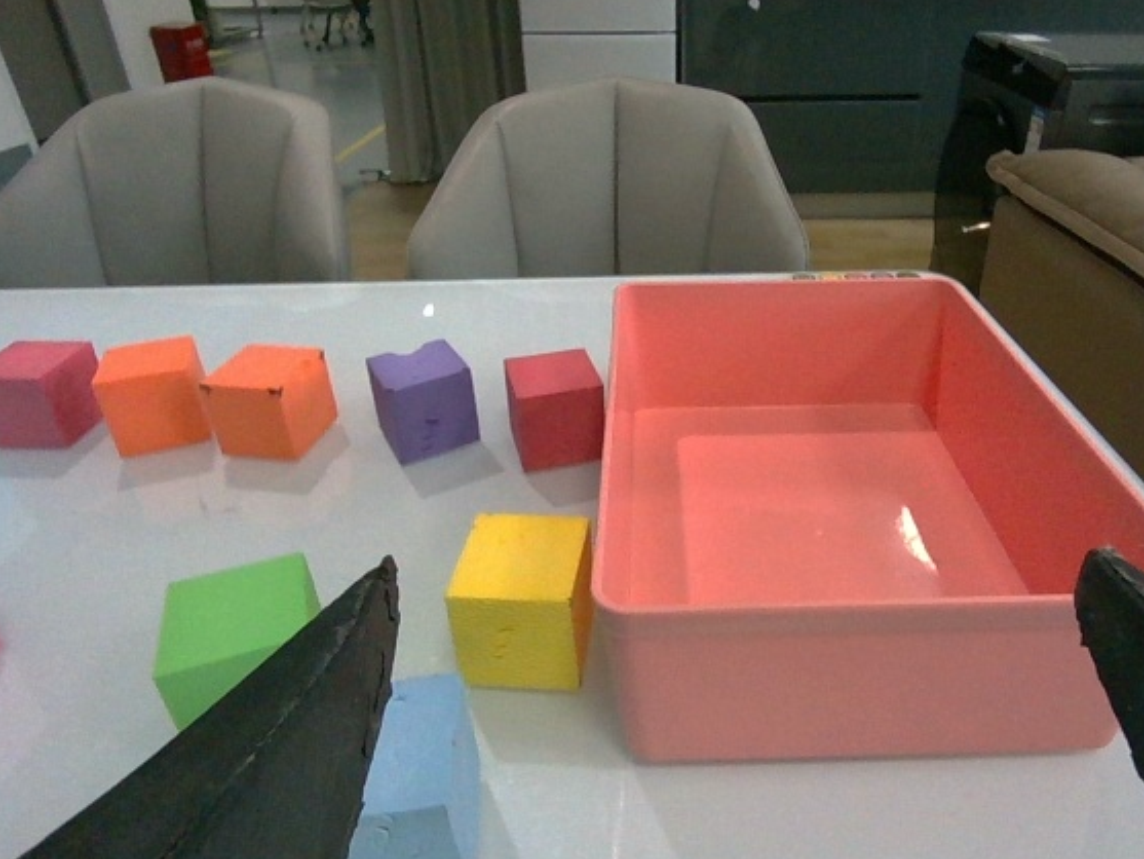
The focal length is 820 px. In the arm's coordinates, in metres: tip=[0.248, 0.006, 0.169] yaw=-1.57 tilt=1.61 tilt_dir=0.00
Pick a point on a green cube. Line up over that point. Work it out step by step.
Green cube: at (231, 631)
Going straight down, the gripper lands: below the picture
Gap right in the picture ≈ -0.194 m
Gap up in the picture ≈ 0.191 m
Picture right, in the arm's axes = (cos(yaw), sin(yaw)) = (cos(-1.57), sin(-1.57)) = (0.001, -1.000)
Picture up, in the arm's axes = (-sin(yaw), cos(yaw)) = (1.000, 0.001)
Move = gap right × picture right + gap up × picture up = -0.194 × (0.001, -1.000) + 0.191 × (1.000, 0.001) = (0.191, 0.194) m
Goal = tip + move = (0.248, 0.006) + (0.191, 0.194) = (0.439, 0.200) m
Length of the move = √(0.191² + 0.194²) = 0.272 m
Lined up before moving (within 0.02 m)? 0.272 ≥ 0.02, so no
